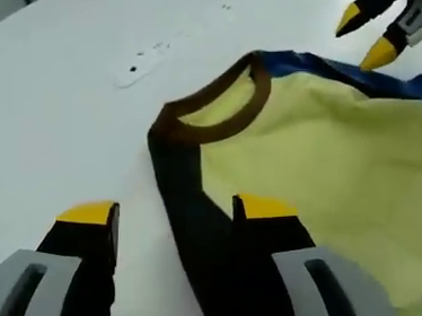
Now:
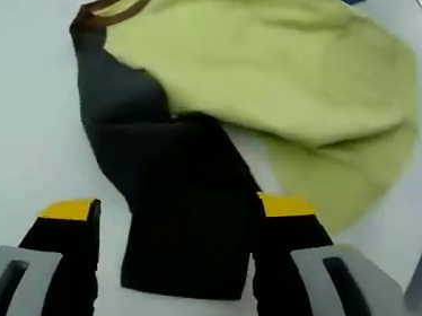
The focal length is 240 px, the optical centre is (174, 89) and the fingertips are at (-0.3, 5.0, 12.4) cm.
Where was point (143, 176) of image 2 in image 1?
out of view
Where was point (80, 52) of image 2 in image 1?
[167, 187]
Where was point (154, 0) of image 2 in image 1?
[262, 114]
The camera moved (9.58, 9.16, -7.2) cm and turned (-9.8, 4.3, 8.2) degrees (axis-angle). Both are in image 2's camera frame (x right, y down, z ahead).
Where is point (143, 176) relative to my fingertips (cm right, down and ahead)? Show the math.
Match in image 1: out of view, so can't triangulate
Estimated depth ≈ 15.5 cm
Right of the camera ≈ -2.1 cm
Down from the camera ≈ 5.9 cm
From the fingertips = (right, down, depth) - fingertips = (-2.1, 5.9, 15.5) - (-0.3, 5.0, 12.4) = (-1.8, 0.9, 3.1) cm
Between the fingers? no
